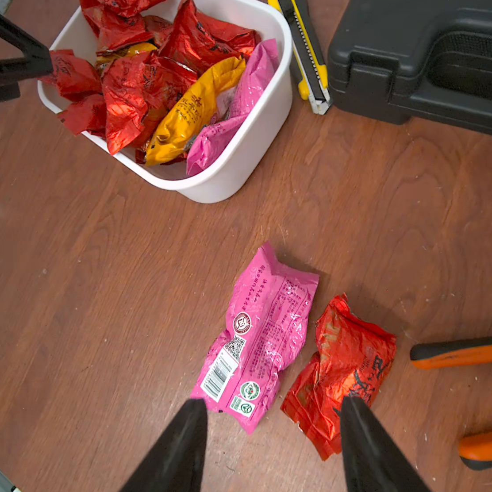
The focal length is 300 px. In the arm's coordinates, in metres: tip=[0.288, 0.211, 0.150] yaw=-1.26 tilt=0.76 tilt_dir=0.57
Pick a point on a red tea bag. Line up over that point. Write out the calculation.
Red tea bag: pixel (349, 365)
Spot straight below the gripper: (315, 375)
Offset right in the picture ≈ 0.022 m
Offset up in the picture ≈ 0.006 m
Picture right, in the arm's axes = (cos(yaw), sin(yaw)) = (cos(-1.26), sin(-1.26)) = (0.306, -0.952)
Picture up, in the arm's axes = (-sin(yaw), cos(yaw)) = (0.952, 0.306)
Move = offset right · picture right + offset up · picture up = 0.022 · (0.306, -0.952) + 0.006 · (0.952, 0.306) = (0.012, -0.019) m
Goal = tip + move = (0.288, 0.211) + (0.012, -0.019) = (0.300, 0.192) m
Length of the move = √(0.012² + (-0.019)²) = 0.022 m
Already lined up (within 0.02 m)? 0.022 ≥ 0.02, so no
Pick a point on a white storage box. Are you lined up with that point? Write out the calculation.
White storage box: pixel (217, 182)
Spot straight below the gripper: (315, 375)
Offset right in the picture ≈ -0.073 m
Offset up in the picture ≈ 0.129 m
Picture right, in the arm's axes = (cos(yaw), sin(yaw)) = (cos(-1.26), sin(-1.26)) = (0.306, -0.952)
Picture up, in the arm's axes = (-sin(yaw), cos(yaw)) = (0.952, 0.306)
Move = offset right · picture right + offset up · picture up = -0.073 · (0.306, -0.952) + 0.129 · (0.952, 0.306) = (0.100, 0.109) m
Goal = tip + move = (0.288, 0.211) + (0.100, 0.109) = (0.388, 0.320) m
Length of the move = √(0.100² + 0.109²) = 0.148 m
Lined up (within 0.02 m)? 0.148 ≥ 0.02, so no
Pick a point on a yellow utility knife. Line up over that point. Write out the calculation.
Yellow utility knife: pixel (305, 40)
Spot straight below the gripper: (315, 375)
Offset right in the picture ≈ -0.006 m
Offset up in the picture ≈ 0.277 m
Picture right, in the arm's axes = (cos(yaw), sin(yaw)) = (cos(-1.26), sin(-1.26)) = (0.306, -0.952)
Picture up, in the arm's axes = (-sin(yaw), cos(yaw)) = (0.952, 0.306)
Move = offset right · picture right + offset up · picture up = -0.006 · (0.306, -0.952) + 0.277 · (0.952, 0.306) = (0.262, 0.090) m
Goal = tip + move = (0.288, 0.211) + (0.262, 0.090) = (0.550, 0.301) m
Length of the move = √(0.262² + 0.090²) = 0.277 m
Already lined up (within 0.02 m)? 0.277 ≥ 0.02, so no
